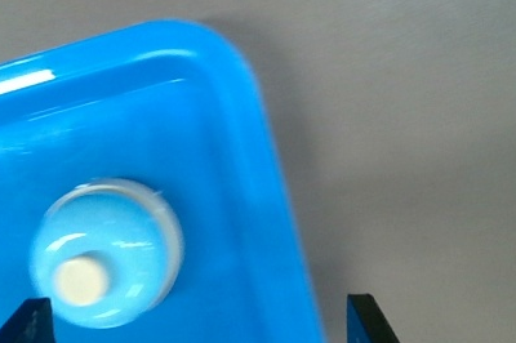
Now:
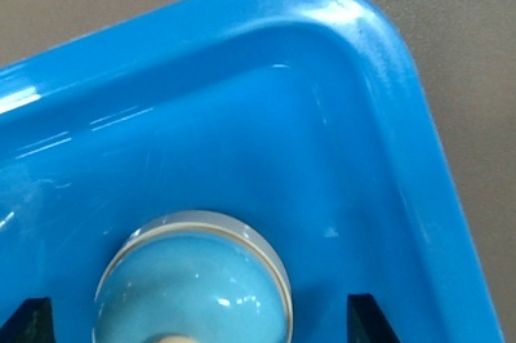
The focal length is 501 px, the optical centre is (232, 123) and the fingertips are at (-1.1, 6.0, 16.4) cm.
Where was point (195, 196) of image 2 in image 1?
[120, 165]
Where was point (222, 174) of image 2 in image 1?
[138, 152]
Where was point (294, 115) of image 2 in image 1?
[188, 116]
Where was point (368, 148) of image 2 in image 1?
[228, 146]
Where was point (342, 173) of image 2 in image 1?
[219, 162]
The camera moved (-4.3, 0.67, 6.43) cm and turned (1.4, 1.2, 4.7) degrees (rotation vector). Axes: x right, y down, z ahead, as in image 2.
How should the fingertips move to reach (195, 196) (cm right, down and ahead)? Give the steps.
Match in image 1: (120, 165)
Lens distortion: small
Without the rotation = (120, 165) rotated by (-1.4, -1.2, -4.7) degrees = (113, 187)
Shift in x = 113 - 195 = -82 px
Pixels from centre = 113 - 232 = -119 px
Depth = (focal length * move right - pixels from centre * move ahead) / shift = (501 * (-4.3) - (-119) * 6.43) / (-82) = (-2154.3 - (-765.17)) / (-82) = -1389.13 / (-82) = 16.9 cm
Right of the camera = (x - centre x) * depth / focal length = (195 - 232) * 16.9 / 501 = -1.2 cm
Down from the camera = (y - centre y) * depth / focal length = (196 - 123) * 16.9 / 501 = 2.5 cm
From the fingertips = (right, down, depth) - fingertips = (-1.2, 2.5, 16.9) - (-1.1, 6.0, 16.4) = (-0.1, -3.5, 0.5) cm
Would the fingertips close on that exact spot? no
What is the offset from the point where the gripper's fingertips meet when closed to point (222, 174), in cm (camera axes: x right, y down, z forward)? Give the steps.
Match in image 1: (138, 152)
Lens distortion: small
Without the rotation = (138, 152) rotated by (-1.4, -1.2, -4.7) degrees = (130, 173)
Shift in x = 130 - 222 = -92 px
Pixels from centre = 130 - 232 = -102 px
Depth = (focal length * move right - pixels from centre * move ahead) / shift = (501 * (-4.3) - (-102) * 6.43) / (-92) = (-2154.3 - (-655.86)) / (-92) = -1498.44 / (-92) = 16.3 cm
Right of the camera = (x - centre x) * depth / focal length = (222 - 232) * 16.3 / 501 = -0.3 cm
Down from the camera = (y - centre y) * depth / focal length = (174 - 123) * 16.3 / 501 = 1.7 cm
From the fingertips = (right, down, depth) - fingertips = (-0.3, 1.7, 16.3) - (-1.1, 6.0, 16.4) = (0.8, -4.3, -0.1) cm
Would the fingertips close on that exact spot? no
